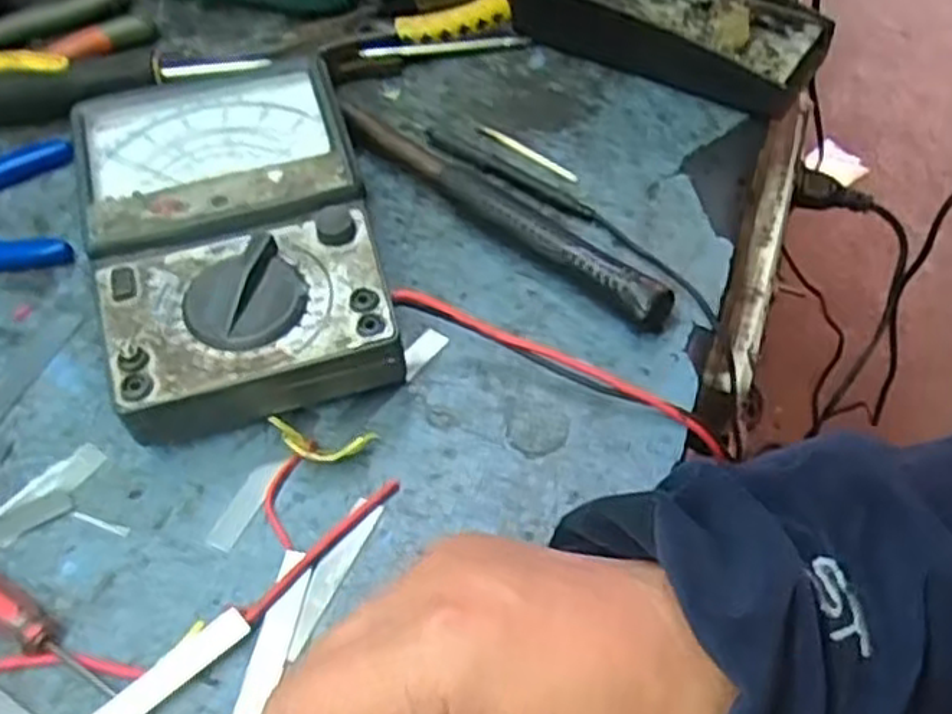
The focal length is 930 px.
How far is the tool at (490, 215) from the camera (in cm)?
42.5
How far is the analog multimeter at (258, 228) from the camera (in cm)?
39.9
